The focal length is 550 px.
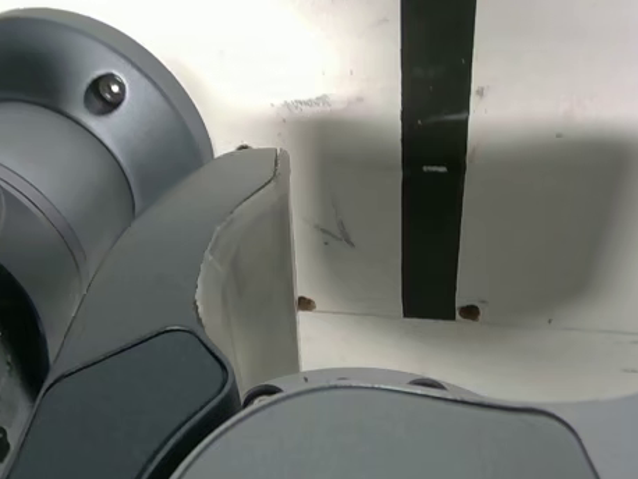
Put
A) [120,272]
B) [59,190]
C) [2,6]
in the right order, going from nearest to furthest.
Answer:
[120,272] < [59,190] < [2,6]

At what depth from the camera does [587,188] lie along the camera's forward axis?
6.89 inches

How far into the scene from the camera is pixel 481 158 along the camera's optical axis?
0.17 meters

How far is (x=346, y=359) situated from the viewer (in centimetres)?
24.4

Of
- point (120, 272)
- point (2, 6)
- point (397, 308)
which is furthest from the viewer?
point (397, 308)

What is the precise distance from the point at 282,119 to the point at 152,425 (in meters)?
0.13

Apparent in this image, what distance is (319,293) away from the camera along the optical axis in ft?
0.72

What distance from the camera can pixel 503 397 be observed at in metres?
0.24

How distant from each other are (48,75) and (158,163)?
0.137ft

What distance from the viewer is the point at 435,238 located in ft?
0.64

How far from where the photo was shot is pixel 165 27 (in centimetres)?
16.0

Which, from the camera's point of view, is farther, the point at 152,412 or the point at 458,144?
the point at 458,144

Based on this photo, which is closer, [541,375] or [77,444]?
[77,444]

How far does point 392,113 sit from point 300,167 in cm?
3.7

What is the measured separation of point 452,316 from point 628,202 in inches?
2.94

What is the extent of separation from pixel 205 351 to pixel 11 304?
0.08 metres

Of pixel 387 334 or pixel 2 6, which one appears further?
pixel 387 334

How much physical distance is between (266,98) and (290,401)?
127 millimetres

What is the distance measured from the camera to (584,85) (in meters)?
0.15

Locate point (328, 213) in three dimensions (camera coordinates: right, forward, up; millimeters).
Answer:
(3, 196, 9)

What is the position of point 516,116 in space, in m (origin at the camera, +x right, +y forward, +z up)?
(0.058, 0.163, 0.037)

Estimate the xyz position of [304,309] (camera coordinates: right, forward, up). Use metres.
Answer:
(-0.006, 0.229, -0.029)

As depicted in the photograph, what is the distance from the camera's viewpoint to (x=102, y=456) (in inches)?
2.39
